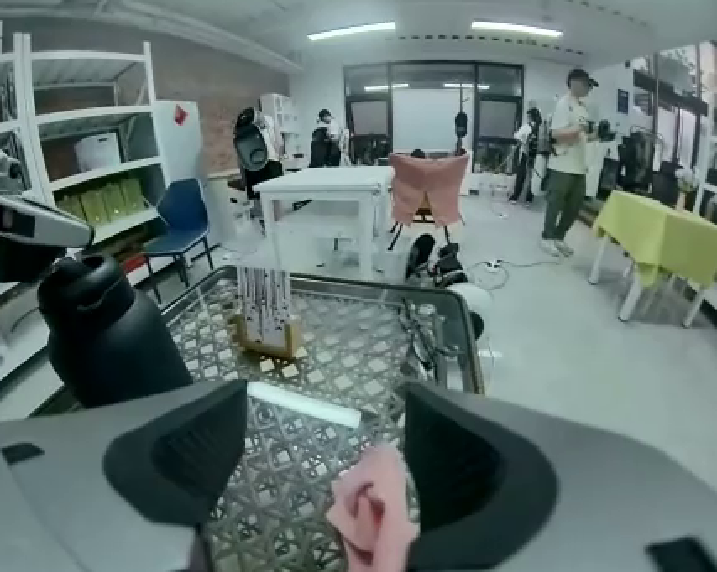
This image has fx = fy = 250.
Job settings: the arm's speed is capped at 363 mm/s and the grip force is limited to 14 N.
Q: How far apart, point to point, are pixel column 294, row 32 and pixel column 224, row 67, in cm?
A: roughly 126.8 centimetres
Q: Between pixel column 150, row 373 and the point at column 104, row 326, what's the distance, in cm?
A: roughly 7.0 centimetres
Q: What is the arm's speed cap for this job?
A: 363 mm/s
Q: distance from camera to the point at column 104, row 326, in cm?
A: roughly 16.2 centimetres
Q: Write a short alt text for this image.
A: A wide-angle gripper view of a glass-topped table in a busy room with shelves and people.
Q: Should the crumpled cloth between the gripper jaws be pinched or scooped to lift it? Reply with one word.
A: Pinched
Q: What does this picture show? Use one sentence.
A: Two gripper jaws reach over a patterned table with a crumpled piece of fabric on it, while people stand farther back in a bright room with white shelves and other tables.
